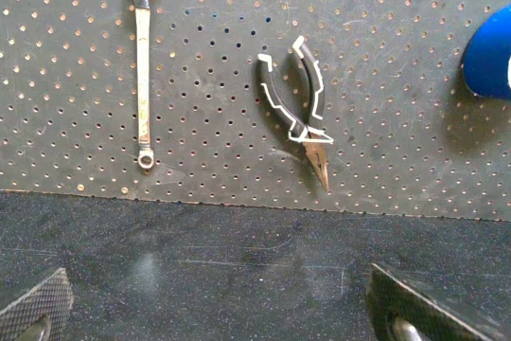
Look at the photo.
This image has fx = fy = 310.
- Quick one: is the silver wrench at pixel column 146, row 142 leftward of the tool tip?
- yes
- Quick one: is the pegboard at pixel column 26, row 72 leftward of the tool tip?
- yes
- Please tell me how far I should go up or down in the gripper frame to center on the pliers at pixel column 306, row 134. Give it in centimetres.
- The up/down offset of the pliers at pixel column 306, row 134 from the tool axis, in gripper coordinates, is 3.7 cm down.
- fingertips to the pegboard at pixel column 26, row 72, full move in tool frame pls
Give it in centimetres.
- The TCP reaches the pegboard at pixel column 26, row 72 after a tool-frame translation of 19.6 cm left, 2.8 cm up and 24.6 cm forward.
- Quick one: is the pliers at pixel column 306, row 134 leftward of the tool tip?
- no
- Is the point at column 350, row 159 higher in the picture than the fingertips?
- Yes.
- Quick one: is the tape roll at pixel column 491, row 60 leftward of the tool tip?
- no
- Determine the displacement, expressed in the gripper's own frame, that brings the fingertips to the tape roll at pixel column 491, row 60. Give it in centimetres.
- The fingertips will meet the tape roll at pixel column 491, row 60 after a gripper-frame move of 25.7 cm right, 4.2 cm up and 23.9 cm forward.
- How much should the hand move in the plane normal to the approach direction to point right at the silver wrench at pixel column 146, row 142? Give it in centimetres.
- It's 8.0 cm left and 4.9 cm down in the gripper's frame.
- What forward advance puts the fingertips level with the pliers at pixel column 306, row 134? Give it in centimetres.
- It's 24.9 cm.
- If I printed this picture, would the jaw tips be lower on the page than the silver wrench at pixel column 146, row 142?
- Yes.
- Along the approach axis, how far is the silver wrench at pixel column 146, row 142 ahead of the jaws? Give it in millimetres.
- Approximately 250 mm.
